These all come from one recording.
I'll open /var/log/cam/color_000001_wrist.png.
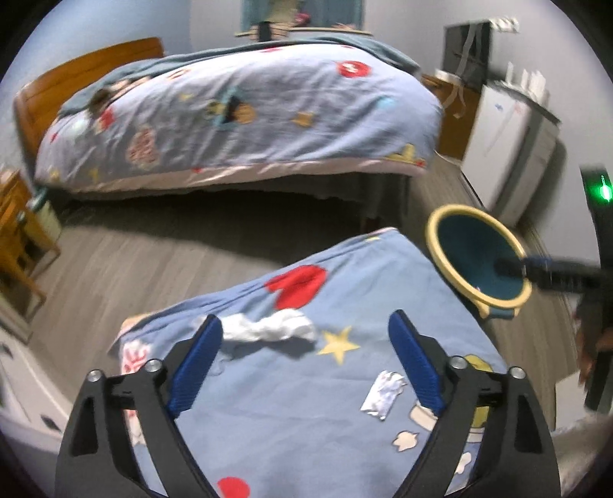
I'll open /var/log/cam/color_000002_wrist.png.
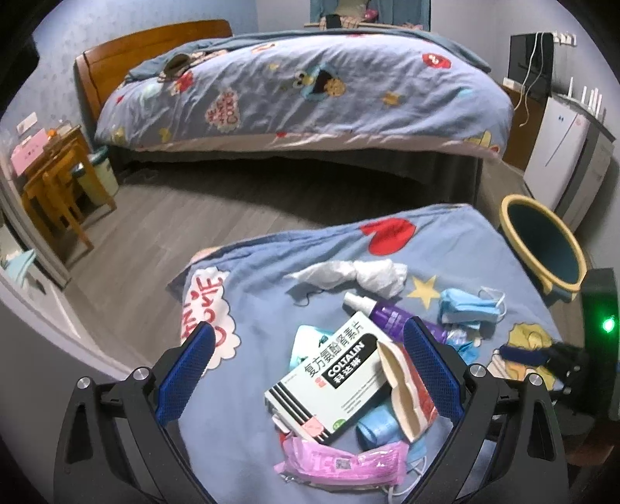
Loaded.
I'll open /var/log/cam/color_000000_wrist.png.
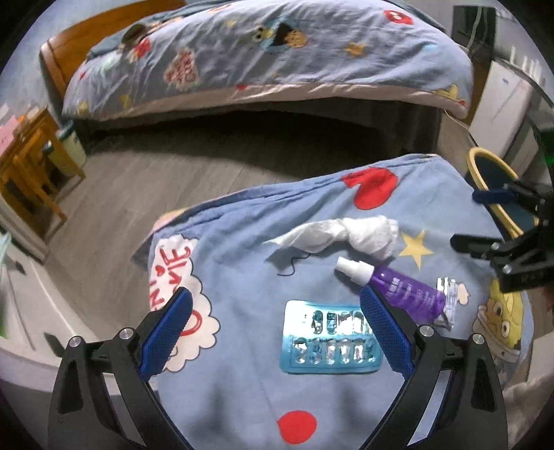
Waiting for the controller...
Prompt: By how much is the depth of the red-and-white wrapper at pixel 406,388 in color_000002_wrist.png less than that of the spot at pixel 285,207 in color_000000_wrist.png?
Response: 8.3 cm.

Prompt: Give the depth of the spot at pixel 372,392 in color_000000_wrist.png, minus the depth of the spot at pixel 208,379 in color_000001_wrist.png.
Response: -10.7 cm.

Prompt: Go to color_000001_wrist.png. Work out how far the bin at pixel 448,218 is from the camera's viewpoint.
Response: 43.8 cm.

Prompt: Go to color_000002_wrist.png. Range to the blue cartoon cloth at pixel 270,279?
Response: 29.7 cm.

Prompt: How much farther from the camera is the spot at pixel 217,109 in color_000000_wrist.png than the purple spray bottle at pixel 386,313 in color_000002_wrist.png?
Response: 36.8 cm.

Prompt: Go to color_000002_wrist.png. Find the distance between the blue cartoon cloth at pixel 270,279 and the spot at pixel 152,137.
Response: 102.8 cm.

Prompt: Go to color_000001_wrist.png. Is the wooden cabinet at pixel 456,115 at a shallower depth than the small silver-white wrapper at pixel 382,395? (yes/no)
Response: No.

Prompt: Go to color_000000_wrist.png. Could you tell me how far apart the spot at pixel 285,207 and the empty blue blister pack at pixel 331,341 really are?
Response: 15.3 cm.

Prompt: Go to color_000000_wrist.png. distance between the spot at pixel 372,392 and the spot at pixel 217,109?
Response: 77.9 cm.

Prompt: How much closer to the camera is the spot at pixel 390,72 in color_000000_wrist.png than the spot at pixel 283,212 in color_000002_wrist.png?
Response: 44.0 cm.

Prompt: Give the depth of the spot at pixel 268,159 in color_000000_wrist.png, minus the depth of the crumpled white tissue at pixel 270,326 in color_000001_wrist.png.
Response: 39.5 cm.

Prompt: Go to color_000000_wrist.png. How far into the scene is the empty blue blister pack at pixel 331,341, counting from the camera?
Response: 16.8 cm.

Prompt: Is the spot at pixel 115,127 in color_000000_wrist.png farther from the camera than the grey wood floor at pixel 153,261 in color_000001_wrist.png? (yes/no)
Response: Yes.

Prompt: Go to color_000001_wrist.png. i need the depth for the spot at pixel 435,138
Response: 37.5 cm.

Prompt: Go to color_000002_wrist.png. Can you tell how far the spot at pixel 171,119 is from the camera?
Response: 73.2 cm.

